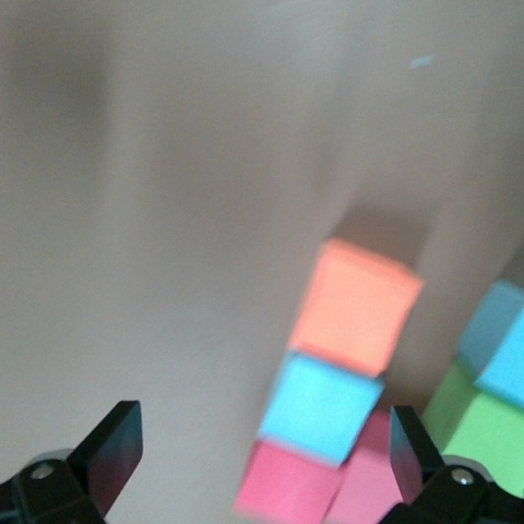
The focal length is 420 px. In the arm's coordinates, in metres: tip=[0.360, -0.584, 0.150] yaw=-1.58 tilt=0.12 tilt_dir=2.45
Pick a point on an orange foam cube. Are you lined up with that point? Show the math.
Orange foam cube: pixel (361, 294)
Spot straight below the gripper: (296, 311)
Error right in the image ≈ 0.044 m
Error up in the image ≈ 0.028 m
Image right, in the arm's axes = (cos(yaw), sin(yaw)) = (cos(-1.58), sin(-1.58)) = (-0.009, -1.000)
Image up, in the arm's axes = (-sin(yaw), cos(yaw)) = (1.000, -0.009)
Move = error right * image right + error up * image up = 0.044 * (-0.009, -1.000) + 0.028 * (1.000, -0.009) = (0.028, -0.044) m
New position = tip + move = (0.360, -0.584) + (0.028, -0.044) = (0.388, -0.628) m
Distance to move = sqrt(0.028^2 + (-0.044)^2) = 0.052 m
Lined up (within 0.02 m)? 0.052 >= 0.02, so no
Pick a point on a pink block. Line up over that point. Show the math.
Pink block: pixel (288, 488)
Spot straight below the gripper: (296, 311)
Error right in the image ≈ -0.003 m
Error up in the image ≈ -0.107 m
Image right, in the arm's axes = (cos(yaw), sin(yaw)) = (cos(-1.58), sin(-1.58)) = (-0.009, -1.000)
Image up, in the arm's axes = (-sin(yaw), cos(yaw)) = (1.000, -0.009)
Move = error right * image right + error up * image up = -0.003 * (-0.009, -1.000) + (-0.107) * (1.000, -0.009) = (-0.107, 0.004) m
New position = tip + move = (0.360, -0.584) + (-0.107, 0.004) = (0.253, -0.580) m
Distance to move = sqrt((-0.107)^2 + 0.004^2) = 0.107 m
Lined up before the move (within 0.02 m)? 0.107 >= 0.02, so no
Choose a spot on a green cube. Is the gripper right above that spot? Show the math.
Green cube: pixel (473, 425)
Spot straight below the gripper: (296, 311)
Error right in the image ≈ 0.115 m
Error up in the image ≈ -0.057 m
Image right, in the arm's axes = (cos(yaw), sin(yaw)) = (cos(-1.58), sin(-1.58)) = (-0.009, -1.000)
Image up, in the arm's axes = (-sin(yaw), cos(yaw)) = (1.000, -0.009)
Move = error right * image right + error up * image up = 0.115 * (-0.009, -1.000) + (-0.057) * (1.000, -0.009) = (-0.058, -0.114) m
New position = tip + move = (0.360, -0.584) + (-0.058, -0.114) = (0.302, -0.698) m
Distance to move = sqrt((-0.058)^2 + (-0.114)^2) = 0.128 m
Lined up (within 0.02 m)? 0.128 >= 0.02, so no
